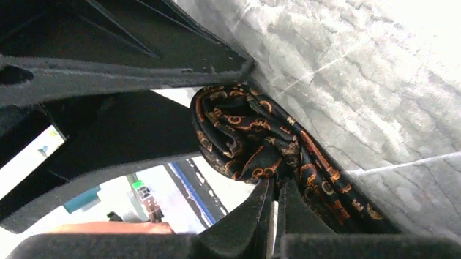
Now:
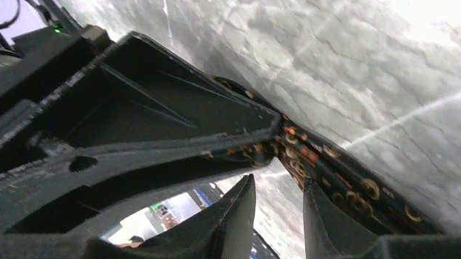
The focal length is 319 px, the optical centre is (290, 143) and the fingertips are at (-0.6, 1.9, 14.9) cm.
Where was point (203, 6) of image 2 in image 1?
out of view
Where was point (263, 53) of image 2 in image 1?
[280, 61]
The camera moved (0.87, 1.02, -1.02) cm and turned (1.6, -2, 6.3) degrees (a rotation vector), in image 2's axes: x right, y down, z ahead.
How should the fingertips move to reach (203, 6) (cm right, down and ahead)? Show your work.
Match in image 1: out of view, so can't triangulate
Depth ≈ 15.3 cm
Right of the camera = (x - centre x) · depth / focal length = (203 - 290) · 15.3 / 319 = -4.2 cm
Down from the camera = (y - centre y) · depth / focal length = (6 - 143) · 15.3 / 319 = -6.6 cm
From the fingertips = (right, down, depth) - fingertips = (-4.2, -6.6, 15.3) - (-0.6, 1.9, 14.9) = (-3.6, -8.5, 0.4) cm
Is that point where the fingertips would close? no
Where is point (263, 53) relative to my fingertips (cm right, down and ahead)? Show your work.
Match in image 1: (280, 61)
Lens distortion: small
Without the rotation = (280, 61) rotated by (-1.6, 2, -6.3) degrees = (283, 71)
Disparity in x = 283 - 263 = 20 px
Pixels from centre = 283 - 290 = -7 px
Depth = (focal length · move right - pixels from centre · move ahead) / disparity = (319 · 0.87 - (-7) · (-1.02)) / 20 = (277.53 - 7.14) / 20 = 270.39 / 20 = 13.5 cm
Right of the camera = (x - centre x) · depth / focal length = (263 - 290) · 13.5 / 319 = -1.1 cm
Down from the camera = (y - centre y) · depth / focal length = (53 - 143) · 13.5 / 319 = -3.8 cm
From the fingertips = (right, down, depth) - fingertips = (-1.1, -3.8, 13.5) - (-0.6, 1.9, 14.9) = (-0.5, -5.7, -1.4) cm
Is that point where the fingertips would close? no
